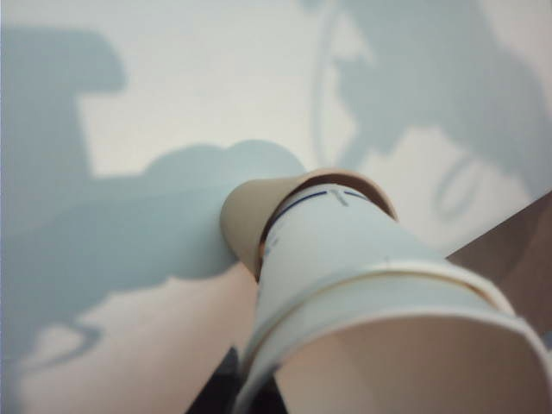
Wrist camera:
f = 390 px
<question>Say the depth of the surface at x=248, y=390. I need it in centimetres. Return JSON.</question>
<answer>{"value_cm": 8.1}</answer>
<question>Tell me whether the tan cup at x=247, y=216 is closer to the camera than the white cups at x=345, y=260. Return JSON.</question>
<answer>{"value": false}</answer>
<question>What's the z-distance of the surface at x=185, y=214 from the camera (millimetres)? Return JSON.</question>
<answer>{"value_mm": 238}</answer>
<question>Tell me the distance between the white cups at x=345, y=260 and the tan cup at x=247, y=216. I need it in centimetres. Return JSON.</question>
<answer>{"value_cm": 10.1}</answer>
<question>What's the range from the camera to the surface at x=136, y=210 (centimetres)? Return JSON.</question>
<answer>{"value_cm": 22.6}</answer>
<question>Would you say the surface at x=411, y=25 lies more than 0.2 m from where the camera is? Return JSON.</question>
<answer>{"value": true}</answer>
